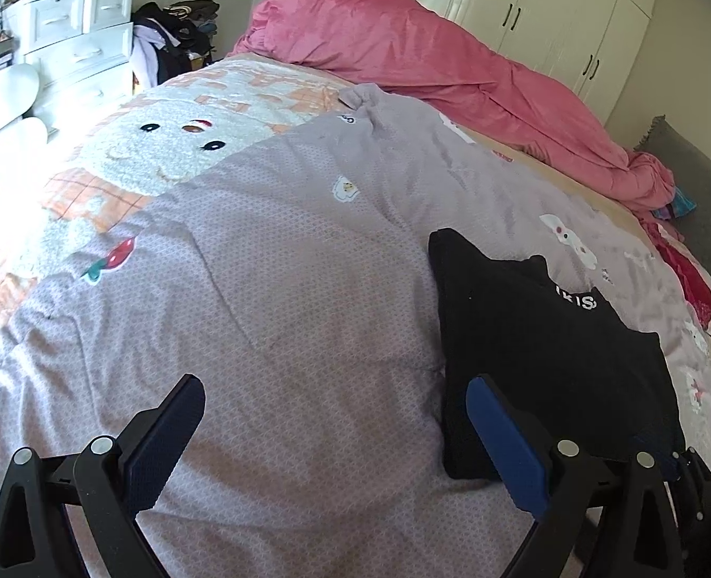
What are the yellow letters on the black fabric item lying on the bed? The letters are white, not yellow.
Using depth, how far is the point at 161,286 from the lilac patterned bedspread seen at 282,270? (in metres) 0.095 m.
So how much further back is the point at 557,192 than the point at 241,334, then? (in metres) 0.411 m.
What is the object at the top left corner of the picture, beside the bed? It is a white set of drawers.
How much distance separates the camera from the lilac patterned bedspread seen at 282,270? (in metres) 0.249 m.
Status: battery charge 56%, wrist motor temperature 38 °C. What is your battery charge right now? 56%.
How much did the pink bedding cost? I can't tell that from the photo.
